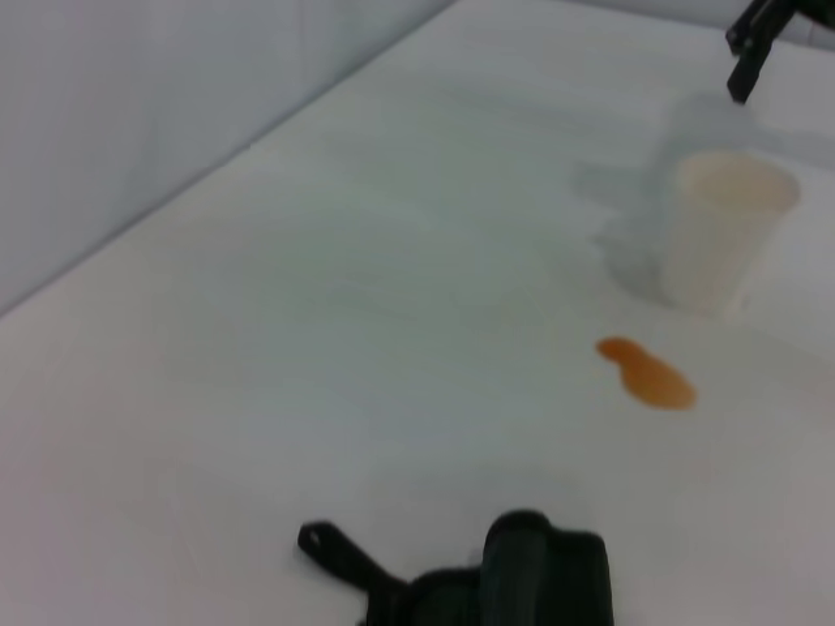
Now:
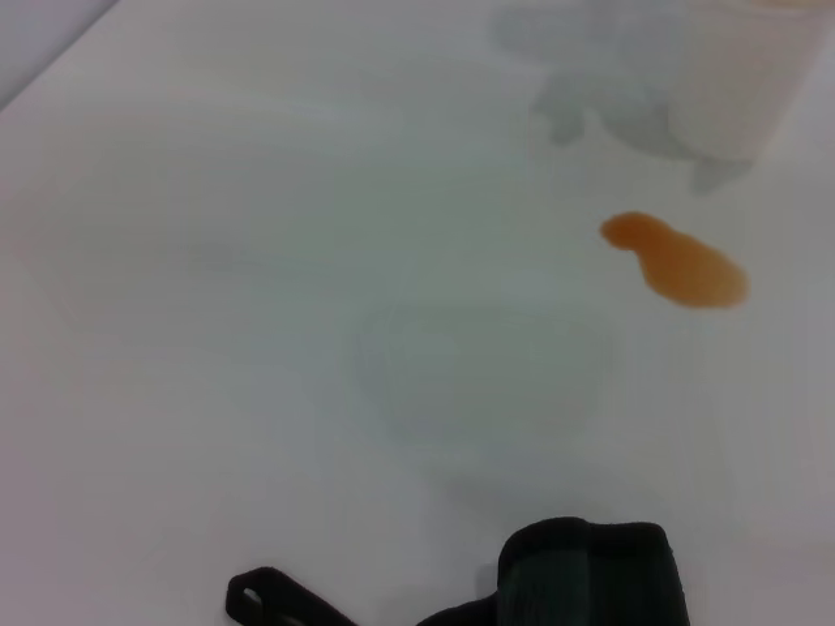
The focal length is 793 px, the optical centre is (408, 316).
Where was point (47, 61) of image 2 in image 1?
[207, 168]
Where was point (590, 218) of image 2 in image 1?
[588, 336]
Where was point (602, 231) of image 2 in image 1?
[596, 346]
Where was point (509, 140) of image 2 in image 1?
[538, 272]
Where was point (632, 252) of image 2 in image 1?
[616, 363]
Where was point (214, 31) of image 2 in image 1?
[332, 165]
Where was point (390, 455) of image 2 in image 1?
[419, 469]
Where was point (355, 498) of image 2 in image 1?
[391, 492]
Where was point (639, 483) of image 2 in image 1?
[593, 515]
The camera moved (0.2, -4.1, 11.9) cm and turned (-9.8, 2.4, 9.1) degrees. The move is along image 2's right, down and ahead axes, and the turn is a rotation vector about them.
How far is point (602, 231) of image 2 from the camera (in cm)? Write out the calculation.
Same point in image 1: (596, 346)
Lens distortion: small
Corrected for the turn = (596, 346) rotated by (9.8, -2.4, -9.1) degrees = (555, 183)
Parallax in y = 183 - 231 = -48 px
Pixels from centre = 183 - 316 = -133 px
Depth = (focal length * move down - pixels from centre * move ahead) / parallax = (793 * (-4.1) - (-133) * 11.9) / (-48) = (-3251.3 - (-1582.7)) / (-48) = -1668.6 / (-48) = 34.8 cm
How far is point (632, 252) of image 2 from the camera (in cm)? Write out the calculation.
Same point in image 1: (616, 363)
Lens distortion: small
Corrected for the turn = (616, 363) rotated by (9.8, -2.4, -9.1) degrees = (576, 197)
Parallax in x = 576 - 632 = -56 px
Pixels from centre = 576 - 408 = 168 px
Depth = (focal length * move right - pixels from centre * move ahead) / parallax = (793 * 0.2 - 168 * 11.9) / (-56) = (158.6 - 1999.2) / (-56) = -1840.6 / (-56) = 32.9 cm
